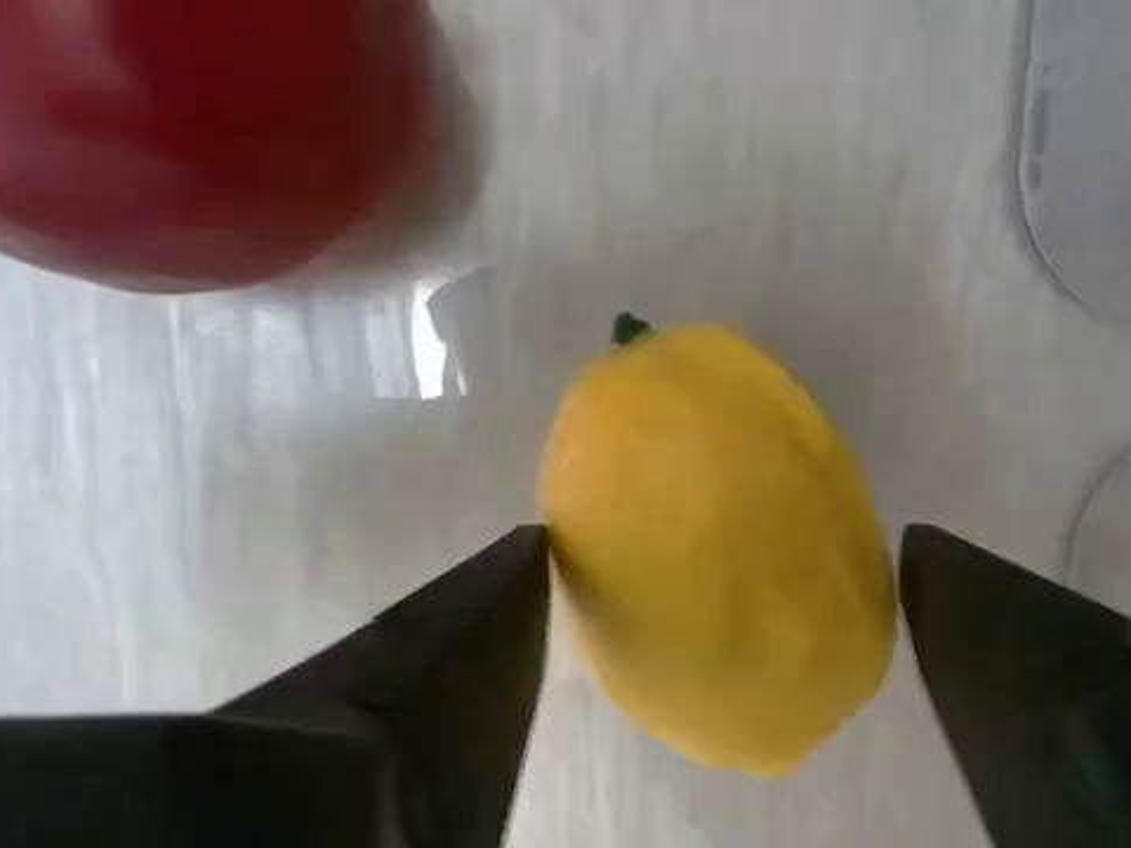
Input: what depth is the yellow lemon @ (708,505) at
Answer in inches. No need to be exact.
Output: 4 inches.
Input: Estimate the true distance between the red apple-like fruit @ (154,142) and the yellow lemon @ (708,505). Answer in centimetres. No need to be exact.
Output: 7 centimetres.
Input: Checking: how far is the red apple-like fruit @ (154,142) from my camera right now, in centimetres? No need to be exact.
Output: 8 centimetres.
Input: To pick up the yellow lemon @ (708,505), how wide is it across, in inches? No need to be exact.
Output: 2 inches.
